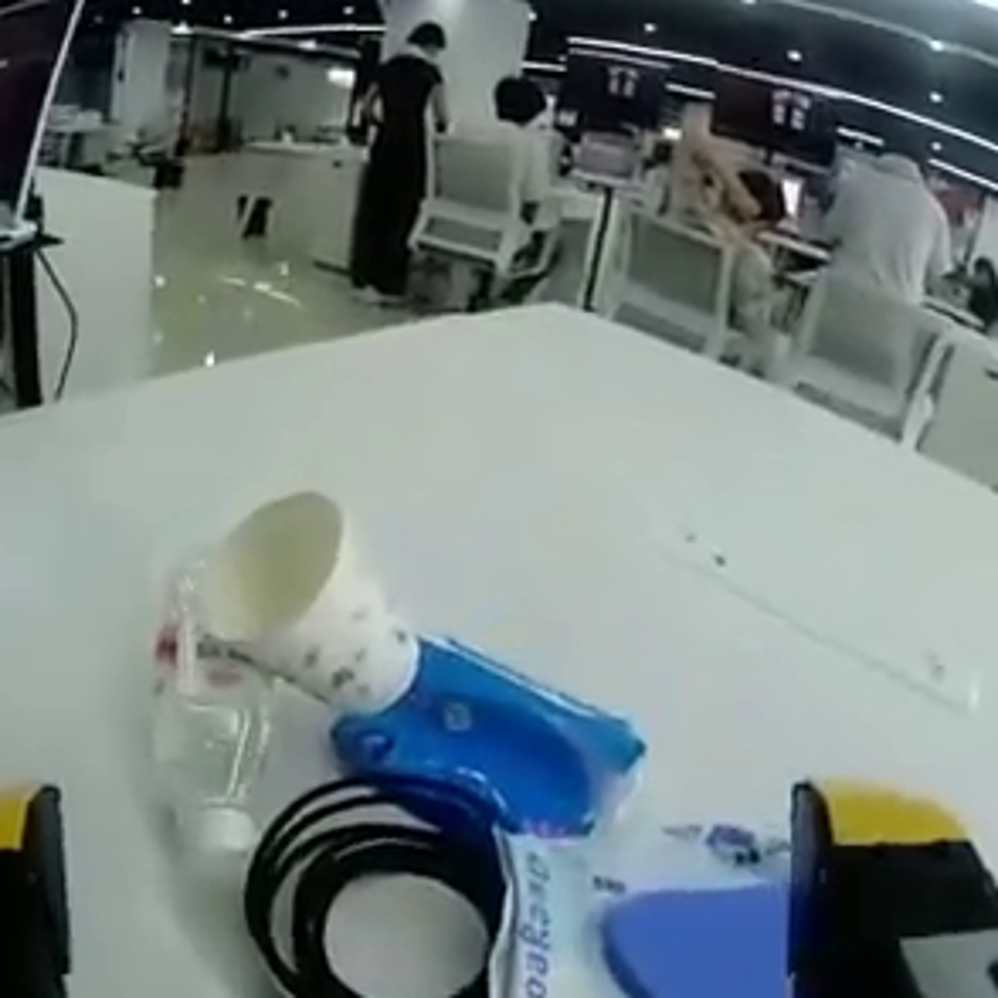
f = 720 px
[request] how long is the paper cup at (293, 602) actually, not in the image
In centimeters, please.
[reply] End to end, the paper cup at (293, 602) spans about 9.2 centimeters.
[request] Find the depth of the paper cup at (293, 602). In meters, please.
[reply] The paper cup at (293, 602) is at a depth of 0.259 meters.
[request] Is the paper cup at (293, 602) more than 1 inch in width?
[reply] yes
